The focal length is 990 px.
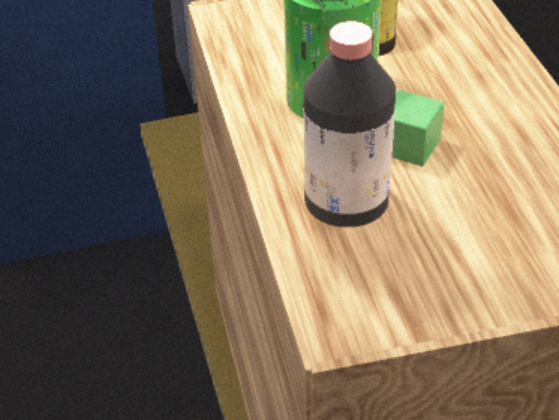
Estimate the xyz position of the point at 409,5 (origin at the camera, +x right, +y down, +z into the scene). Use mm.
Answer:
(137, -215, 1048)

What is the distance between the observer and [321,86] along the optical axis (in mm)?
733

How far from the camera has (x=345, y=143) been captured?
744 mm

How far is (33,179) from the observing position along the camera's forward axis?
2352mm

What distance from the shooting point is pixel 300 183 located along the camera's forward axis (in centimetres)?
84.3

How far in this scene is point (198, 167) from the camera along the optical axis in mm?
1562

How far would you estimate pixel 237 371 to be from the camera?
124.9 cm

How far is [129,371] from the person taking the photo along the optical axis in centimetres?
224.8

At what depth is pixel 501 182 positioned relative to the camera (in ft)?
2.751

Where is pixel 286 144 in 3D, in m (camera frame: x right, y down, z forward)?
(0.006, -0.058, 0.882)

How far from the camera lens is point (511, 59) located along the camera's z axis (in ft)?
3.181
